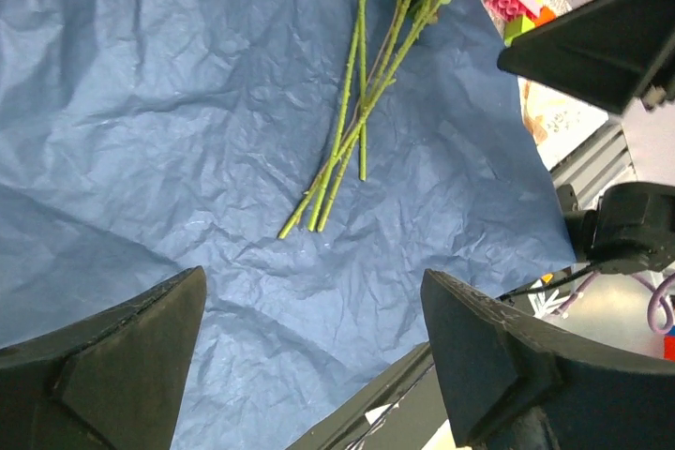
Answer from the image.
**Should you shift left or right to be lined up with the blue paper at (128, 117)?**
left

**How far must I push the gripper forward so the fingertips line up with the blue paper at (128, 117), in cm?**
15.2 cm

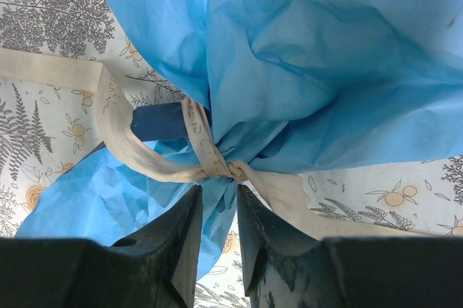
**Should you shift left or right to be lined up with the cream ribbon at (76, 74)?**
left

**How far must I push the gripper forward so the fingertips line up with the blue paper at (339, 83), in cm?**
1.7 cm

